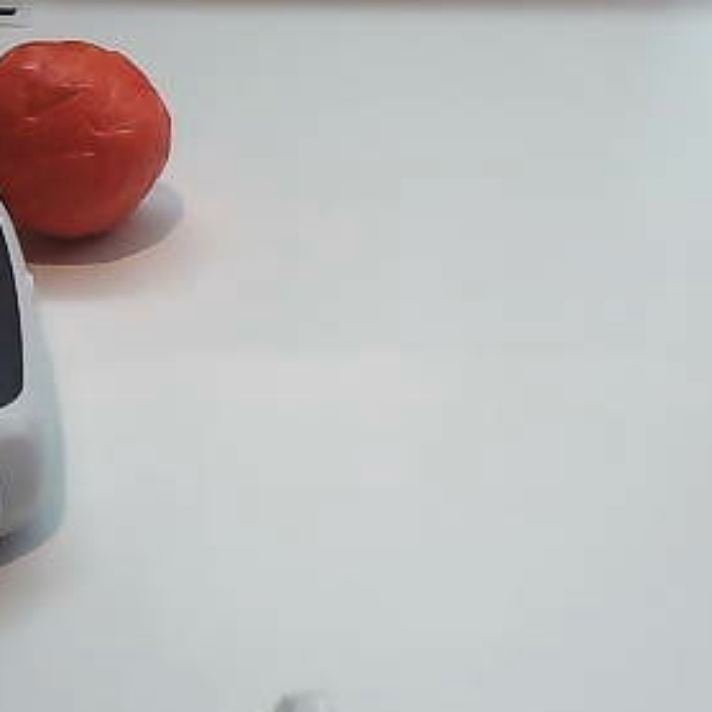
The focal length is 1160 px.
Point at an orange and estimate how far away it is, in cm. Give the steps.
Location: (67, 128)
Endpoints: (1, 56), (131, 207)
Span in the image = sqrt((131 - 1)^2 + (207 - 56)^2) = 199 px
Physical span: about 7.1 cm
Distance = focal length * physical span / span in the image = 1160 * 7.1 / 199 = 41.4 cm
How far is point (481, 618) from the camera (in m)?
0.296
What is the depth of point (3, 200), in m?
0.429
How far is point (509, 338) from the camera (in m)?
0.404
